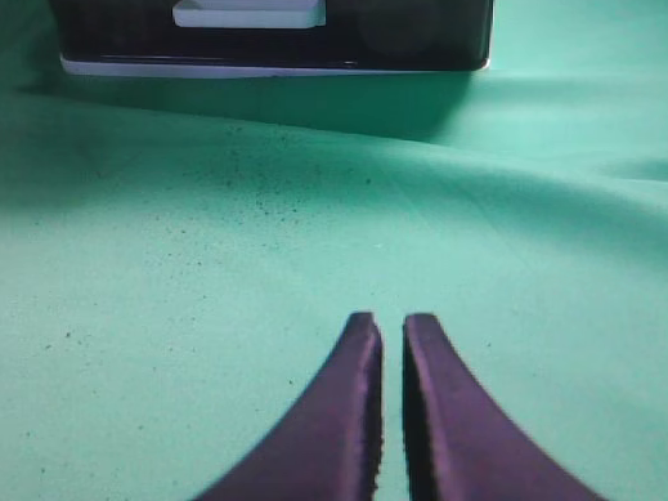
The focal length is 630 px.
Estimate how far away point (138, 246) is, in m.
0.30
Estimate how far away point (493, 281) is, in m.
0.28
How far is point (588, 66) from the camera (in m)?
0.45
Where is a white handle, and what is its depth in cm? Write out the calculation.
Location: (204, 12)
Edge pixels: (173, 11), (324, 13)
Size in the image = √((324 − 173)² + (13 − 11)²) = 151 px
Real size ≈ 9.4 cm
Distance from the camera = focal length × real size / size in the image = 630 × 9.4 / 151 = 39.2 cm
